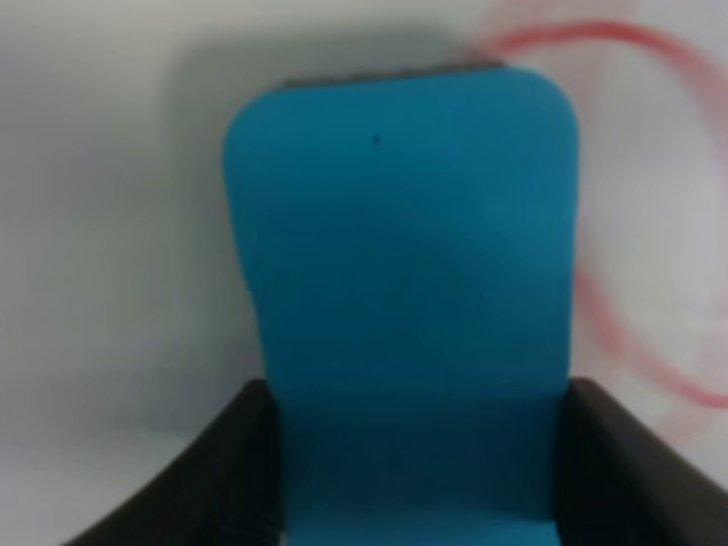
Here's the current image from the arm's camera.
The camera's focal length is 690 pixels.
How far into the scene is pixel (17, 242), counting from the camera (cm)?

About 11.1 centimeters from the camera.

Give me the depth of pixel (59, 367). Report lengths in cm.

That's 12.2 centimeters.

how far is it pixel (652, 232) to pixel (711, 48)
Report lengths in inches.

It comes to 1.2 inches.

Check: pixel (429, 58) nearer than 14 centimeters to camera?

yes

